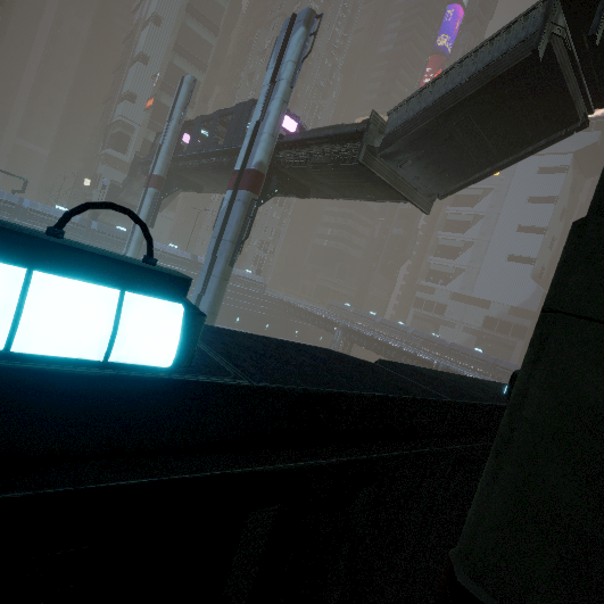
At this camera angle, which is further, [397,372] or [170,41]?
[170,41]

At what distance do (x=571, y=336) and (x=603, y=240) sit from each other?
599 millimetres

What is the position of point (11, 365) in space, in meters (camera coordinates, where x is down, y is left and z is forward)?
(0.20, 0.93, 1.15)

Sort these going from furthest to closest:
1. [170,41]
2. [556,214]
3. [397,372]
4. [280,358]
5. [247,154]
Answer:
[556,214] > [170,41] > [247,154] > [397,372] > [280,358]

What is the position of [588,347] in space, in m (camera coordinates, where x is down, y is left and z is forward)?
(0.26, -1.65, 2.15)

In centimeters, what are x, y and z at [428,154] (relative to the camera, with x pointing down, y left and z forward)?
(-575, -488, 1412)

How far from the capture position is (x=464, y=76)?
1206cm

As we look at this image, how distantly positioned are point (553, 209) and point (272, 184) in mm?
70138

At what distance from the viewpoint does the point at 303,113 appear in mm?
65975

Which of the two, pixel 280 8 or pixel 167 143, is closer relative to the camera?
pixel 167 143

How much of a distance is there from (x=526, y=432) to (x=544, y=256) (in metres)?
83.2

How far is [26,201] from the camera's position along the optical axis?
33.9m

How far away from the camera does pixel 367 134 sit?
13433 millimetres

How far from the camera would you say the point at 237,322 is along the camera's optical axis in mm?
51689

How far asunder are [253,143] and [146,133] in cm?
4467

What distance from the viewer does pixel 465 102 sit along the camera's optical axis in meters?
12.0

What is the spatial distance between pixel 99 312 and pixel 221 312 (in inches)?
1950

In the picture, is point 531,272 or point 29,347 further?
point 531,272

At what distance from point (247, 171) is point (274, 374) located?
16914 millimetres

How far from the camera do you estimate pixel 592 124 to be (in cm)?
6726

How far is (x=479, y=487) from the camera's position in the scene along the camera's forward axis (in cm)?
257

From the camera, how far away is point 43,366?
3.96 feet

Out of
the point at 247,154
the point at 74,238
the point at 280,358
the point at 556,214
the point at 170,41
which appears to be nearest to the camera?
the point at 280,358
